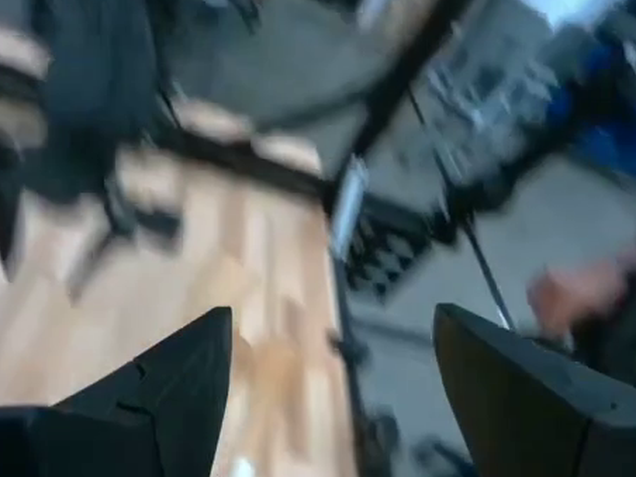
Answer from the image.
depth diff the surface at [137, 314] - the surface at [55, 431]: 46.1 cm
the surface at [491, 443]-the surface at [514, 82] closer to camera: the surface at [491, 443]
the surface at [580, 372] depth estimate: 7.3 cm
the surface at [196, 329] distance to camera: 8.8 cm
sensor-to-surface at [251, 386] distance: 49.9 cm
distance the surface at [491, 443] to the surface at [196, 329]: 5.9 cm
